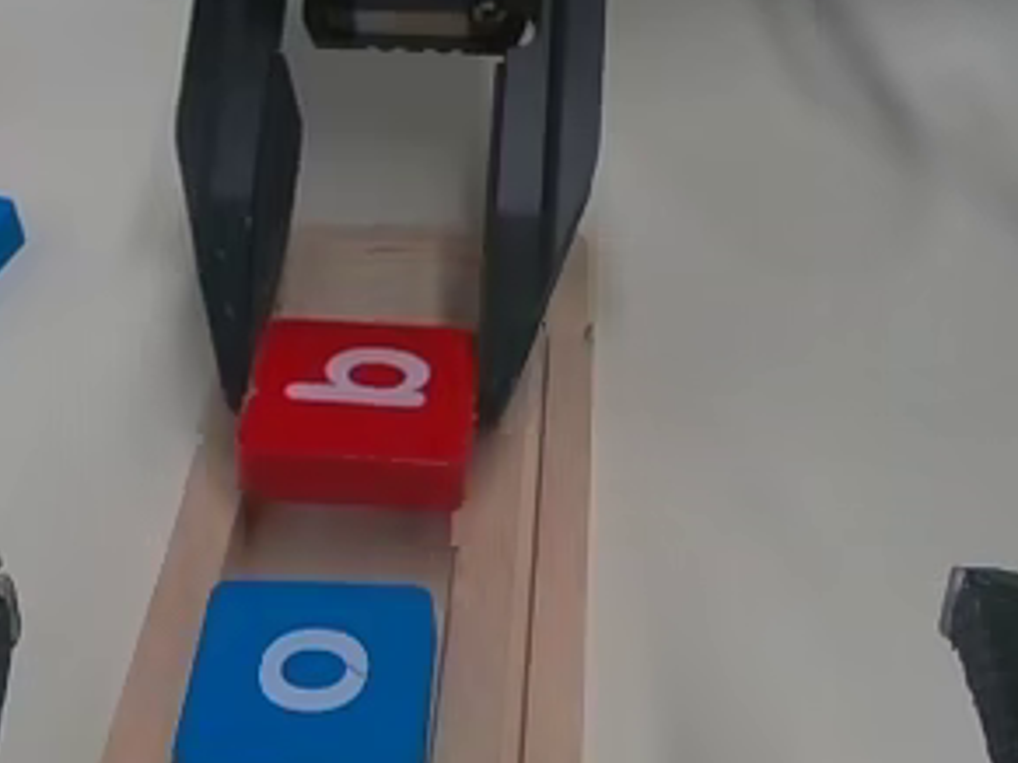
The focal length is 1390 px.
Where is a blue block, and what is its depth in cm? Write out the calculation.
Location: (316, 673)
Edges: (189, 689), (430, 702)
Size in pixels = √((430 − 189)² + (702 − 689)²) = 241 px
Actual size ≈ 3.0 cm
Depth = focal length × actual size / size in pixels = 1390 × 3.0 / 241 = 17.3 cm
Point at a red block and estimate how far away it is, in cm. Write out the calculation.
Location: (362, 404)
Edges: (243, 407), (474, 420)
Size in pixels = √((474 − 243)² + (420 − 407)²) = 231 px
Actual size ≈ 3.4 cm
Depth = focal length × actual size / size in pixels = 1390 × 3.4 / 231 = 20.5 cm
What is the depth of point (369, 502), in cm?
19.8
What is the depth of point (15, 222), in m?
0.255
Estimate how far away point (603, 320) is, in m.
0.226
